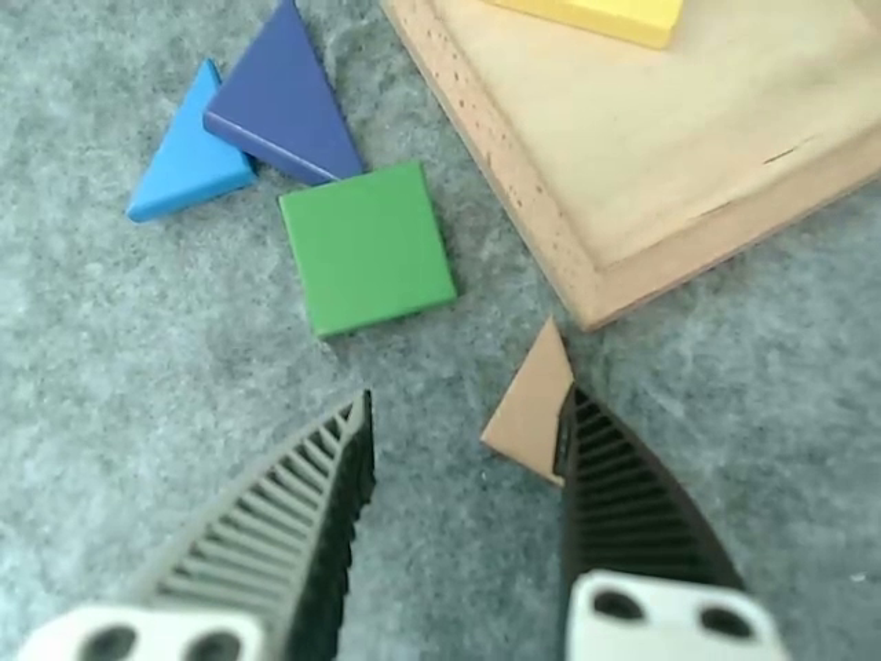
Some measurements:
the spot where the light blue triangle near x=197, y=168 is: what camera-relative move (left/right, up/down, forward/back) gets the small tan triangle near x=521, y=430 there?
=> 0.073 m to the left, 0.059 m up, 0.016 m forward
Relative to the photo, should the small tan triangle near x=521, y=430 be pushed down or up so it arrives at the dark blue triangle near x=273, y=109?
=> Up
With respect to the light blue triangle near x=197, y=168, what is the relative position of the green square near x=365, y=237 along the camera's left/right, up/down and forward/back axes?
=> 0.041 m to the right, 0.018 m down, 0.015 m back
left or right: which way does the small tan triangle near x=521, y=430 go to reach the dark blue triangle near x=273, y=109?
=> Left
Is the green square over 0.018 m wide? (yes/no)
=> Yes
